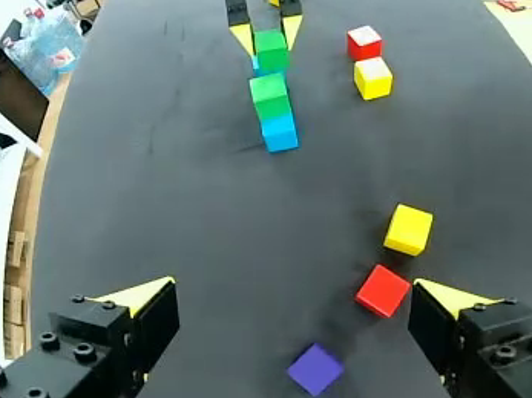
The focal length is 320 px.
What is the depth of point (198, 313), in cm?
25.5
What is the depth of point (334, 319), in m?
0.24
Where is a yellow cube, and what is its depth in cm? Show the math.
Pixel: (410, 227)
Endpoints: (401, 253), (416, 209)
Span in pixels = √((416 - 401)² + (253 - 209)²) = 46 px
Real span ≈ 3.7 cm
Distance = focal length · real span / span in pixels = 320 · 3.7 / 46 = 25.7 cm
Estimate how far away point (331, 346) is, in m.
0.23
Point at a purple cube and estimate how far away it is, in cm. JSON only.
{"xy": [315, 368], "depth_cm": 20.0}
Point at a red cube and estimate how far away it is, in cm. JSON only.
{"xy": [384, 290], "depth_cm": 22.1}
